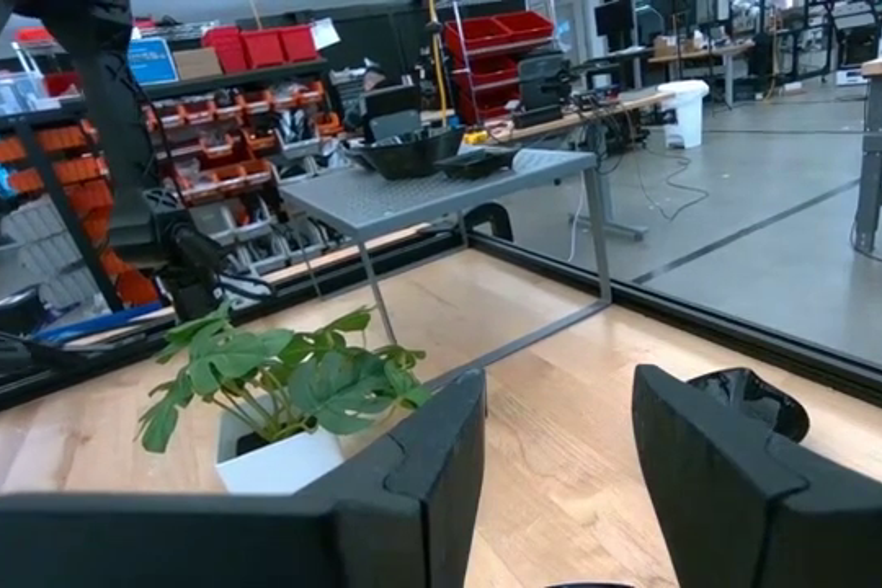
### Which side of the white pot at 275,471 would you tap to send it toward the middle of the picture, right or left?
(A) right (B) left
(B) left

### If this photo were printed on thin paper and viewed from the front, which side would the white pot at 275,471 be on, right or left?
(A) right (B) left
(B) left

